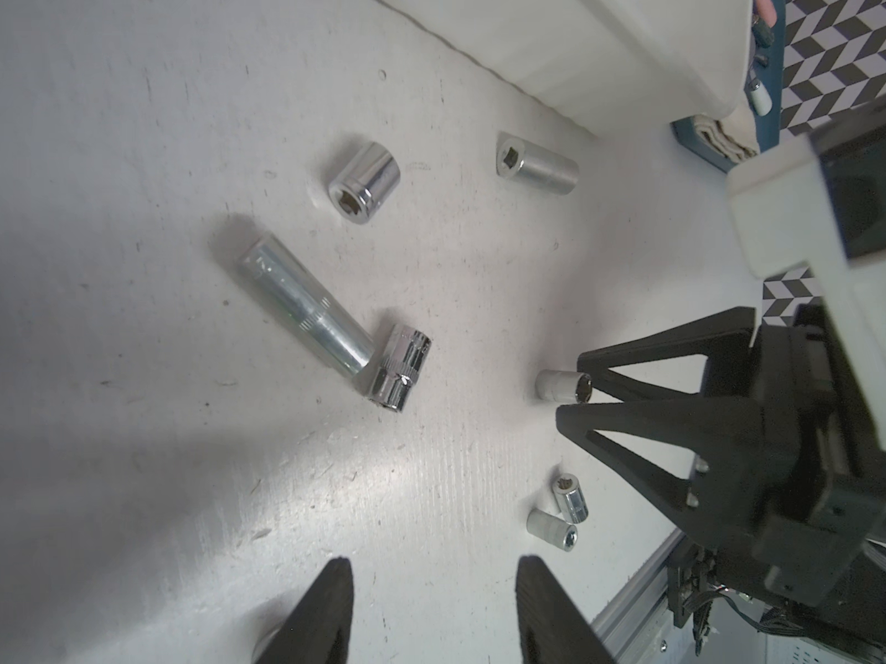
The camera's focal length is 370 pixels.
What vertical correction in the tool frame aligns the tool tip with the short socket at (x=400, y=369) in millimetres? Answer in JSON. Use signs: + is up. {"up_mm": 19}
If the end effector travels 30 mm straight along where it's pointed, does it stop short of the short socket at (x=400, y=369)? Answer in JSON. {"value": true}
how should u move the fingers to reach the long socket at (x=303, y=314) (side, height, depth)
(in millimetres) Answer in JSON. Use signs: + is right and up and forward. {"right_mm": -32, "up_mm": 45, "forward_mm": 44}
